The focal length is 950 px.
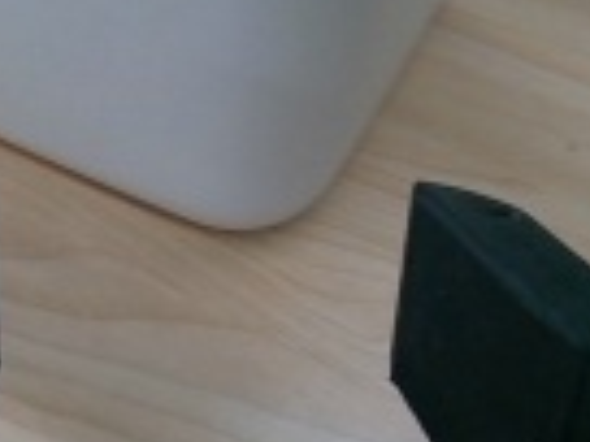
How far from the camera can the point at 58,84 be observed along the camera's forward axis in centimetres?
26.1

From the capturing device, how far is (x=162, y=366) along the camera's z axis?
0.267 m

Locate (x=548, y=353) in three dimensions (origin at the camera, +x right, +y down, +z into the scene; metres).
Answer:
(0.020, 0.011, 0.081)

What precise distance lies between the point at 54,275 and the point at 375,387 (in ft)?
0.327

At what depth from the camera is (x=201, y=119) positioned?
0.249 meters

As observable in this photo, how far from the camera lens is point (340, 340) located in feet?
0.916

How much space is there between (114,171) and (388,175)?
0.090 metres

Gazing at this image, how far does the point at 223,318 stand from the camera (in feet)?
0.916

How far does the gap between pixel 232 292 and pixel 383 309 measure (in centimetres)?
4.5

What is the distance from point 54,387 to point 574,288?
20.0 cm

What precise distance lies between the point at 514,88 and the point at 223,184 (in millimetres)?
127

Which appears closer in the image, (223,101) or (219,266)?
(223,101)

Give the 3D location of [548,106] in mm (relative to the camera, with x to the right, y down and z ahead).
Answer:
(84, -39, 344)

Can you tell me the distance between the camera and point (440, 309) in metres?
0.098

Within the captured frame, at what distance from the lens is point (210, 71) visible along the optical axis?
23.4 centimetres

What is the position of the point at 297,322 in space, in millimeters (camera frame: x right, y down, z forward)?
(-1, 30, 281)

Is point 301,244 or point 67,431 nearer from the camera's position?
point 67,431

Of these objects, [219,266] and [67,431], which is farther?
[219,266]

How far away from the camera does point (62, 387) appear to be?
0.852 feet

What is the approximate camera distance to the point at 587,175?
0.327 m

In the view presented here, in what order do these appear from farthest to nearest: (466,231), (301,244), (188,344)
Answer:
(301,244)
(188,344)
(466,231)

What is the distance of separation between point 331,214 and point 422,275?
0.669 ft

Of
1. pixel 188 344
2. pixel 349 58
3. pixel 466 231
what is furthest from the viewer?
pixel 188 344
